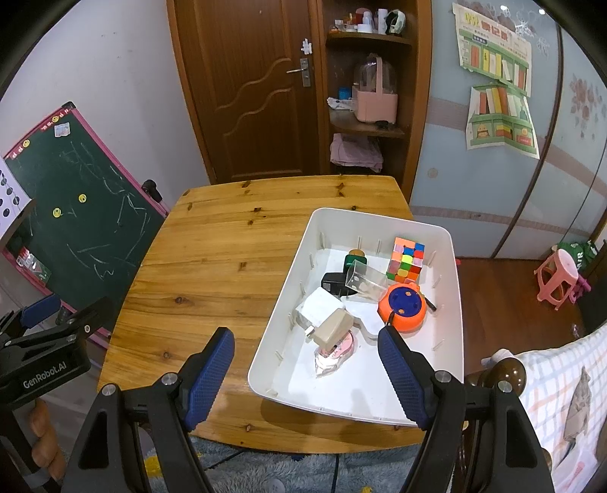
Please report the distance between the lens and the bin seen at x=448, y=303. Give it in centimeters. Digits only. 31
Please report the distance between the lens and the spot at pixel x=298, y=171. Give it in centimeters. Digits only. 159
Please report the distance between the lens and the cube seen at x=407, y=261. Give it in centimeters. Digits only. 36
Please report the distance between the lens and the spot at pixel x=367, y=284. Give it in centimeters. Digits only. 36
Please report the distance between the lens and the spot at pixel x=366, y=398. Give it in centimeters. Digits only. 28
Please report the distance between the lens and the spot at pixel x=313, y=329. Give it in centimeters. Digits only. 34
